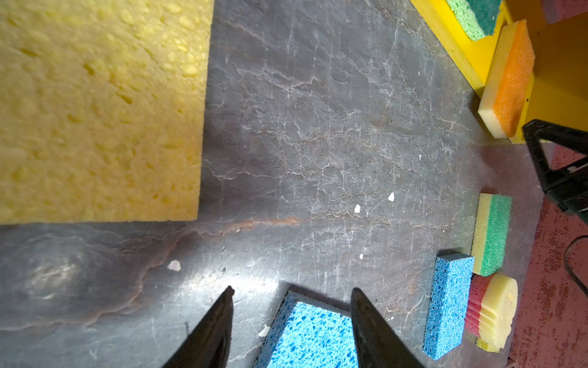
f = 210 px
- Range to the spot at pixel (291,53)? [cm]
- 13.8 centimeters
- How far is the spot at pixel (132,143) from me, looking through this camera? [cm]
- 8.8 centimeters
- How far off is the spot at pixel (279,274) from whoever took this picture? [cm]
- 15.0 centimeters
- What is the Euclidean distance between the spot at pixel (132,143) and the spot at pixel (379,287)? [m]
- 0.232 meters
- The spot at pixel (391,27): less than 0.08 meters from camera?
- Nope
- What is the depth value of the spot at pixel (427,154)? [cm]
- 23.3 centimeters
